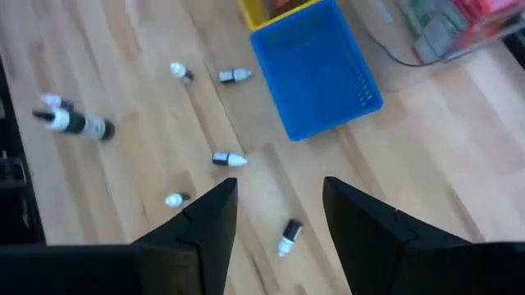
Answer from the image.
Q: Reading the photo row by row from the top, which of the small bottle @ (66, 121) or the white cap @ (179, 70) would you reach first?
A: The white cap.
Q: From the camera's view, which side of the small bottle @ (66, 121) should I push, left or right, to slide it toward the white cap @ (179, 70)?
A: Left.
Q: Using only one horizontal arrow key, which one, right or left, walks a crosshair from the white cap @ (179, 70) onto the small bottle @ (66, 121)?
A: Left.
